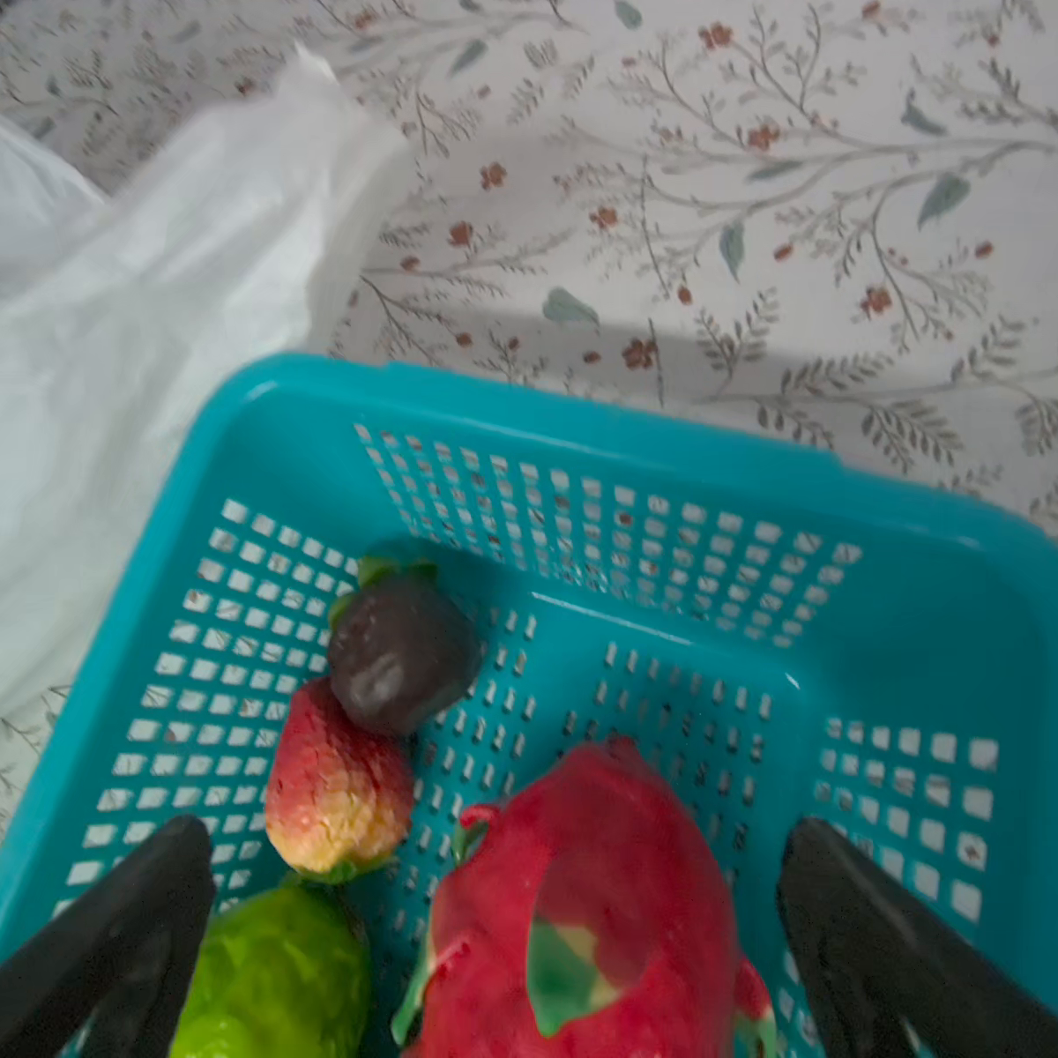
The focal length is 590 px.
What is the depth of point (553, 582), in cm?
25.5
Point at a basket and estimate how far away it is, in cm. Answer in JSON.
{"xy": [572, 413], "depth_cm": 17.6}
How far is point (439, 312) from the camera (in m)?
0.33
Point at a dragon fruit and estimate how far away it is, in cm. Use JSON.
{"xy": [584, 915], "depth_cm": 14.7}
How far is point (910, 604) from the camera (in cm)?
16.7
